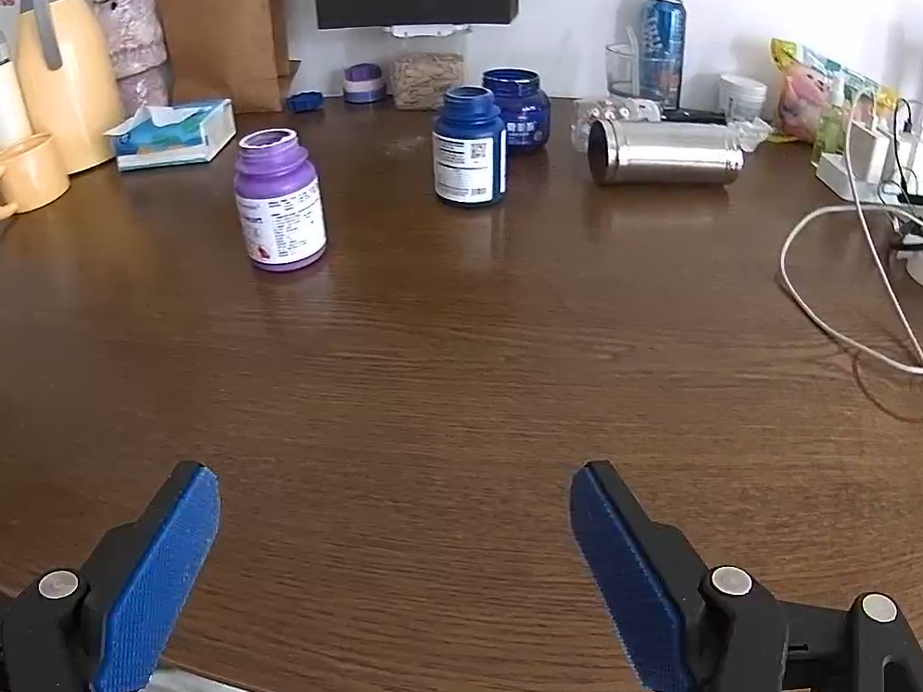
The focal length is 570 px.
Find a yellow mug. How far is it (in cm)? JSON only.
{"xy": [31, 176], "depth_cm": 58.1}
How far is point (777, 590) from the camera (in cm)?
19.3
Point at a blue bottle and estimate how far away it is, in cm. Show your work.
Position in the image: (468, 121)
Opposite edges: (433, 145), (506, 145)
Size in pixels = 506 - 433 = 73 px
Real size: about 6.2 cm
Depth = focal length * real size / size in pixels = 570 * 6.2 / 73 = 48.4 cm
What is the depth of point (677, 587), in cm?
6.9
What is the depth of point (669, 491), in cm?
24.8
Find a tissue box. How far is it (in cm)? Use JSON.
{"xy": [184, 134], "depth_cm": 61.6}
